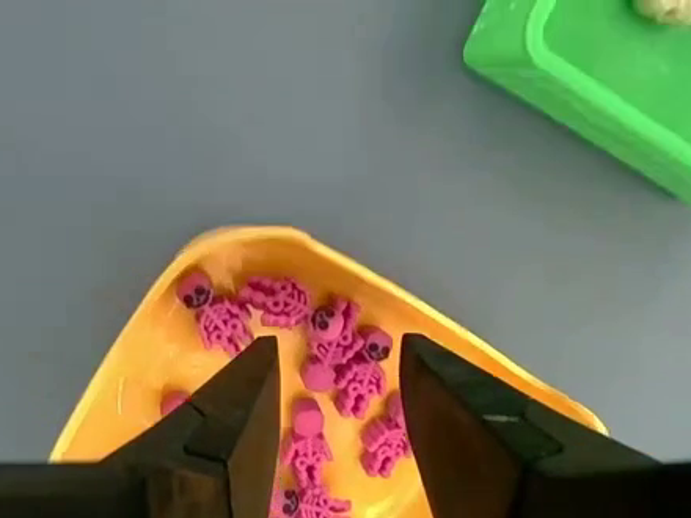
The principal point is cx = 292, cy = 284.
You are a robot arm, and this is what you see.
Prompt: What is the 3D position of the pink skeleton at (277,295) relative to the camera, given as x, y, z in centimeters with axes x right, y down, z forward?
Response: [-0.3, 0.4, 16.8]

